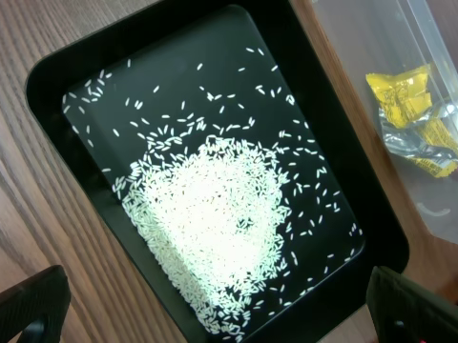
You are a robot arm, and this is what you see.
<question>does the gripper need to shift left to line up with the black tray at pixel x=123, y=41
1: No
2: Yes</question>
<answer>2: Yes</answer>
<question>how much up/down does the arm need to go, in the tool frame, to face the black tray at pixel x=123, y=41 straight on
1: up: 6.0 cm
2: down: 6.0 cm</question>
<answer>1: up: 6.0 cm</answer>
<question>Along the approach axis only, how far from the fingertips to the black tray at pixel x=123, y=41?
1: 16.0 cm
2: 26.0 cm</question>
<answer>1: 16.0 cm</answer>
